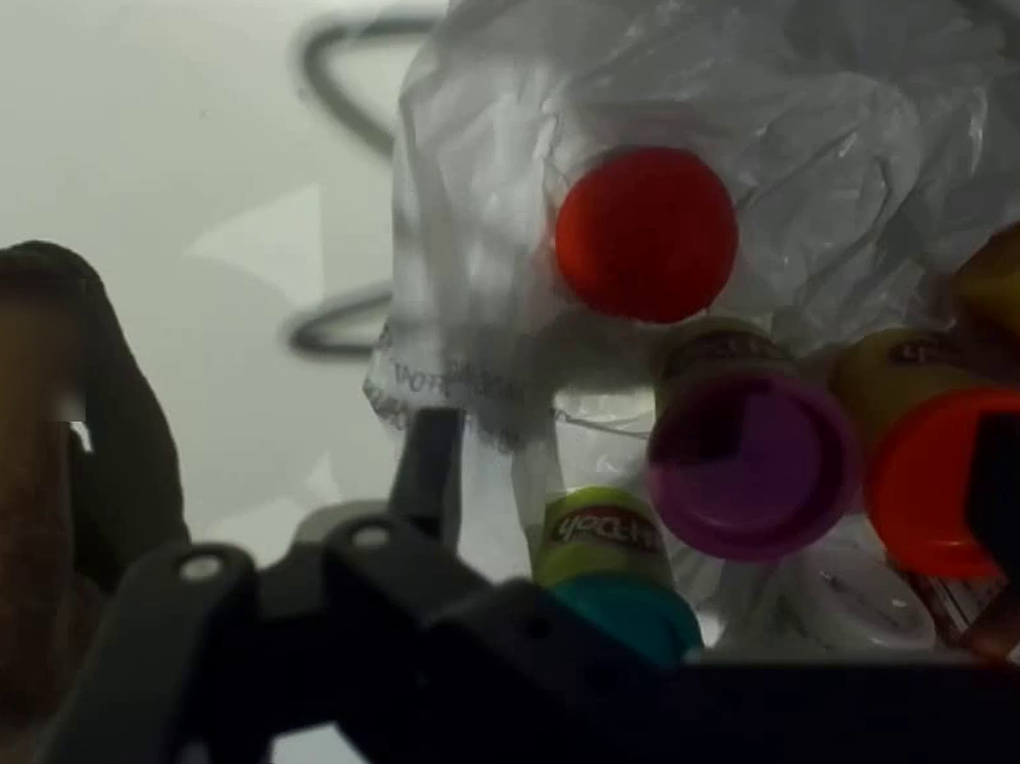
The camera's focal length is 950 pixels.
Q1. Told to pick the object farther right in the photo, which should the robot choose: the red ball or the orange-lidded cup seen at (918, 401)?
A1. the orange-lidded cup

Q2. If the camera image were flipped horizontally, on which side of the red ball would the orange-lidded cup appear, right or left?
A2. left

